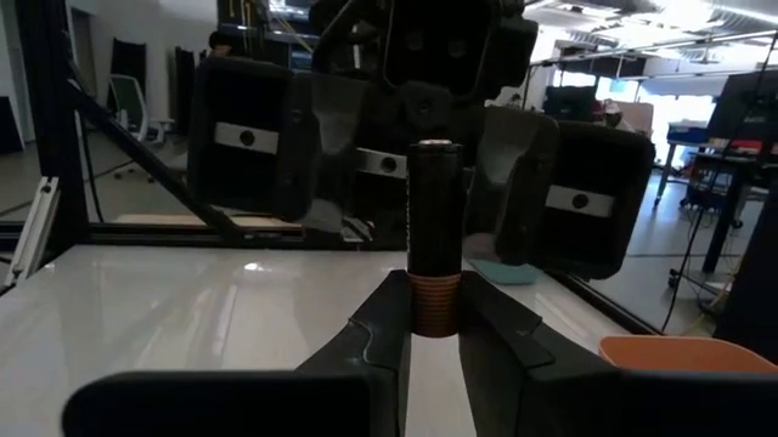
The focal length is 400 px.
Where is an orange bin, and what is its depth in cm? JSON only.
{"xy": [649, 352], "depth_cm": 37.0}
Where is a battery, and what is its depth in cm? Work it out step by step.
Pixel: (435, 164)
Edges: (436, 140), (436, 336)
Size in pixels = 336 - 140 = 196 px
Physical size ~ 4.7 cm
Distance from the camera = focal length * physical size / size in pixels = 400 * 4.7 / 196 = 9.6 cm
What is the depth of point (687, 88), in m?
4.61
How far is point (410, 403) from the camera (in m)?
0.34
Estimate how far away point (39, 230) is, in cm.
49.4
